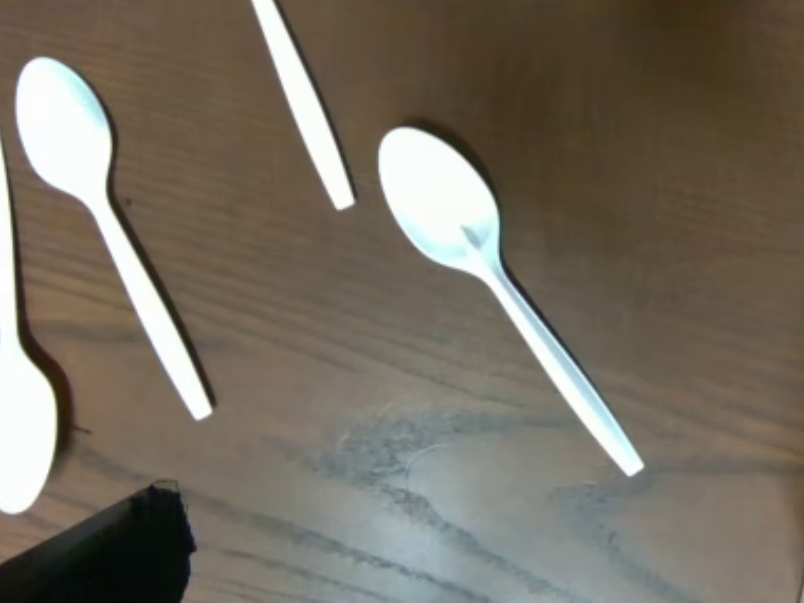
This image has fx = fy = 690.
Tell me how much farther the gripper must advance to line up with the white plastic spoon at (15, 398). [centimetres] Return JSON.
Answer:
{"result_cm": 16.2}
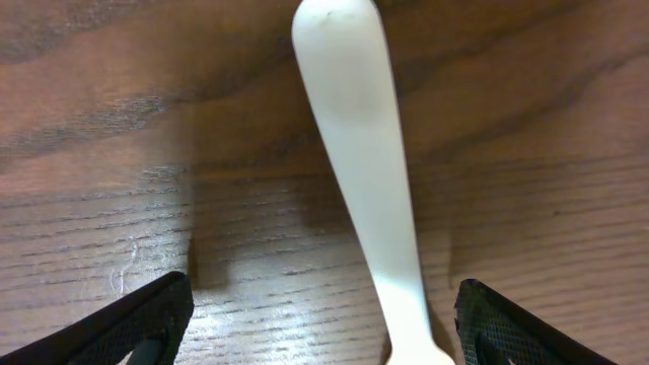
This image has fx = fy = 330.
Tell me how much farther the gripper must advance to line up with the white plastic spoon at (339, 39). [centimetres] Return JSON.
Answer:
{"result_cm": 2.0}
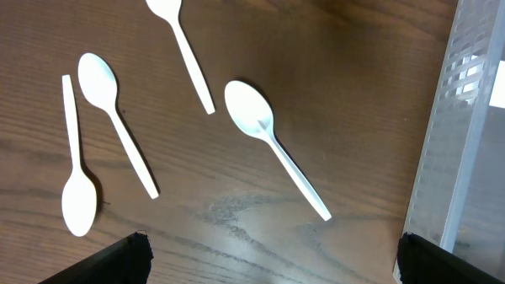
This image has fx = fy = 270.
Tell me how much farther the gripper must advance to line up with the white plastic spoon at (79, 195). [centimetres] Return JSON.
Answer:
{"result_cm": 16.2}
